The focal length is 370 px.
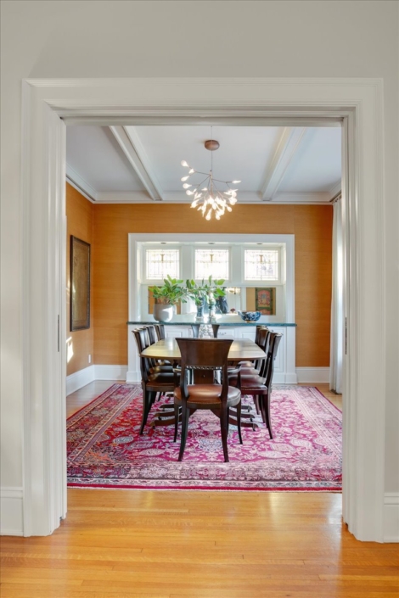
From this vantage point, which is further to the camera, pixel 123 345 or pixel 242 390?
pixel 123 345

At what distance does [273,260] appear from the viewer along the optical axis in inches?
244

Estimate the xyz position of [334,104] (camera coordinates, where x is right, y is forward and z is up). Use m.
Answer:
(0.67, 1.86, 0.97)

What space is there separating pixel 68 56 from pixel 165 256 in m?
4.37

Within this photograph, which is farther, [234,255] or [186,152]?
[234,255]

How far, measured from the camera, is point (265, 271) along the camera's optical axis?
243 inches

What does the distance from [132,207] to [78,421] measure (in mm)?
3382

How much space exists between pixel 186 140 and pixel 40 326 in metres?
2.75

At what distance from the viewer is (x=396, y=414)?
1.85 meters

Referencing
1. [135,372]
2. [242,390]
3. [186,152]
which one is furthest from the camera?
[135,372]

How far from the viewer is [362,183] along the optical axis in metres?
1.84

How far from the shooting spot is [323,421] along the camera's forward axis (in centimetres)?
379

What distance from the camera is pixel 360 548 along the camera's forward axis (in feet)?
5.74

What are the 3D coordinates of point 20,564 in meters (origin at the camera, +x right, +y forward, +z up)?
(-0.77, 1.62, -1.15)

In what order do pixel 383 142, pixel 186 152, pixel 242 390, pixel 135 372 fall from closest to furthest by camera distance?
pixel 383 142, pixel 242 390, pixel 186 152, pixel 135 372

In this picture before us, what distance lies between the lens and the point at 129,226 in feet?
19.1

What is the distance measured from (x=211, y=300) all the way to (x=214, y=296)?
59 centimetres

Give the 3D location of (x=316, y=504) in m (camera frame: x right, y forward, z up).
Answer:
(0.67, 2.16, -1.18)

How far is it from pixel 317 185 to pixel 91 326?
13.0 feet

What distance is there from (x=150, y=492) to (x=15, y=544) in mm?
772

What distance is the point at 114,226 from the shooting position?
5836 millimetres

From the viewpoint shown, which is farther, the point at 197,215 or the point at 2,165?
the point at 197,215

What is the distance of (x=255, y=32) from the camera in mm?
1854
